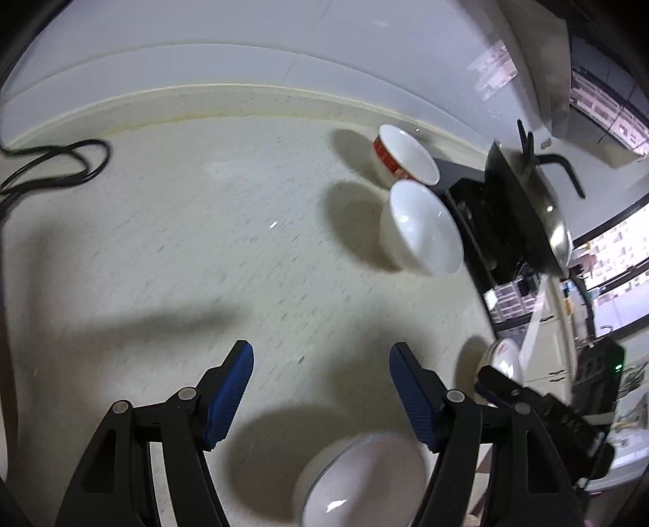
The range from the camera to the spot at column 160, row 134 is 18.9 centimeters.
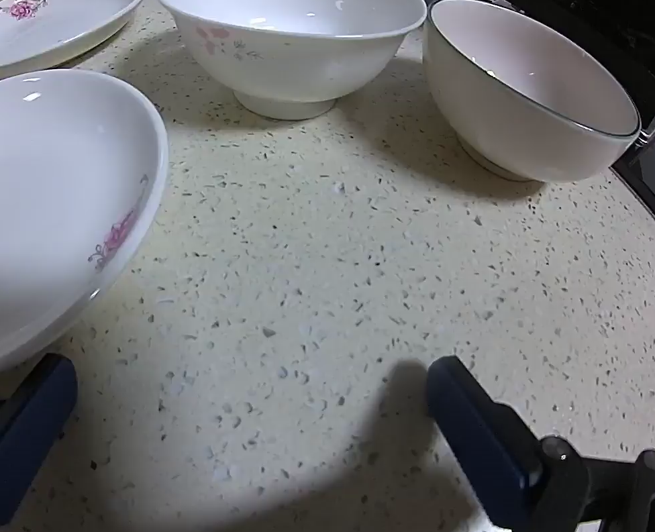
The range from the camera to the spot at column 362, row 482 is 9.3 centimeters.
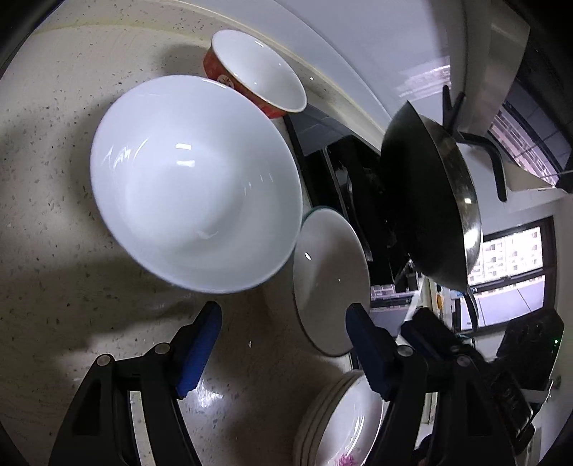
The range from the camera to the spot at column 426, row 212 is 19.8 centimeters.
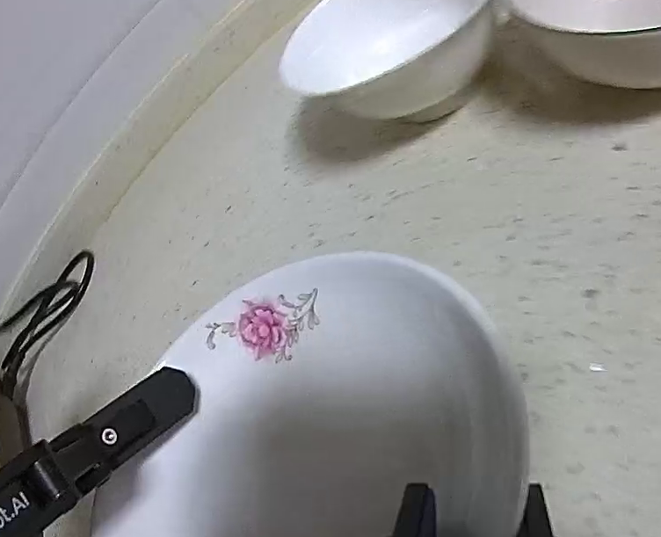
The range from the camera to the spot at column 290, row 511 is 14.0 centimeters.
